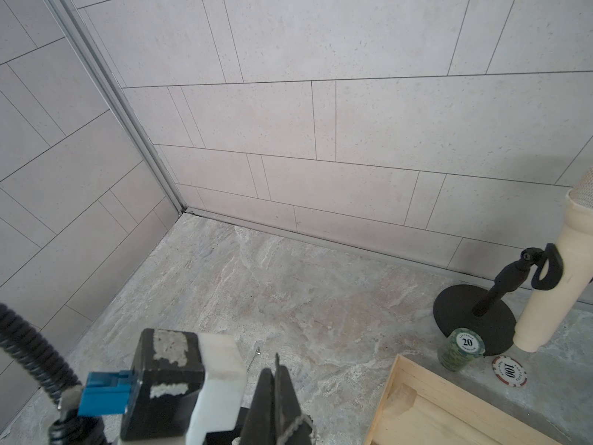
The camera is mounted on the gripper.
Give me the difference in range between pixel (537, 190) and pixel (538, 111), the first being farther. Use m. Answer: 0.058
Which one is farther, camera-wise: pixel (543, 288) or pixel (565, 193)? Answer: pixel (565, 193)
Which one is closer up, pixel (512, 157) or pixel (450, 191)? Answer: pixel (512, 157)
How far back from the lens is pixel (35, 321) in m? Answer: 0.477
